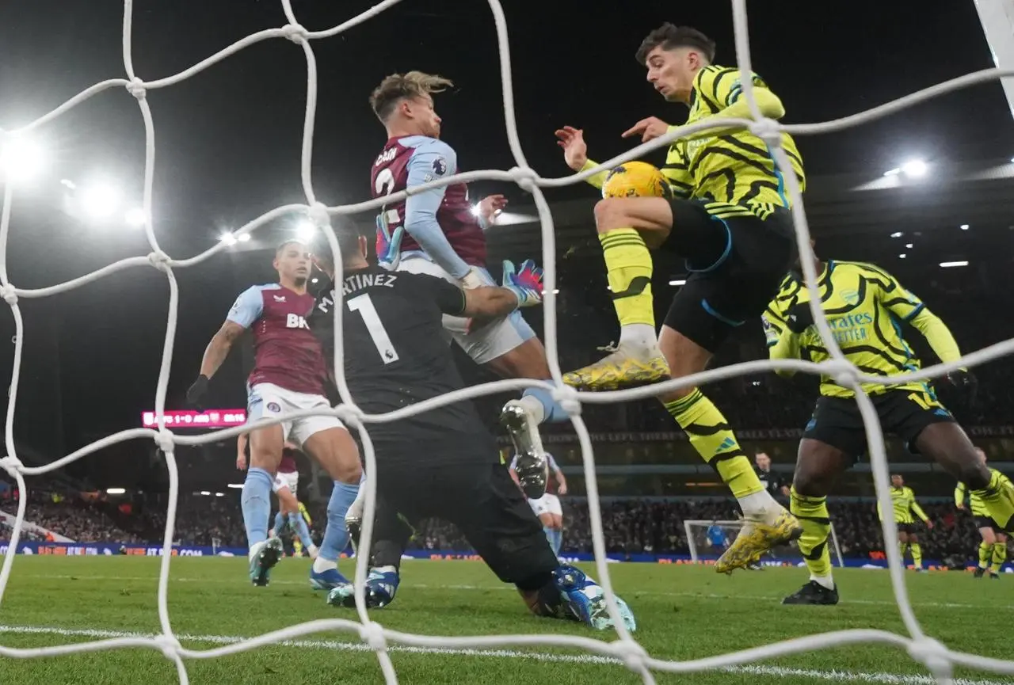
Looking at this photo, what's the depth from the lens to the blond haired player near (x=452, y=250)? 3.50 m.
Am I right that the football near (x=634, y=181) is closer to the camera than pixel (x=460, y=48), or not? Yes.
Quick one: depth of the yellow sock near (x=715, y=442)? 3.33 m.
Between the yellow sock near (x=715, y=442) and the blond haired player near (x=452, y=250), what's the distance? 1.11 m.
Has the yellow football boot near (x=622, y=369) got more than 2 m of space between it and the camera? Yes.
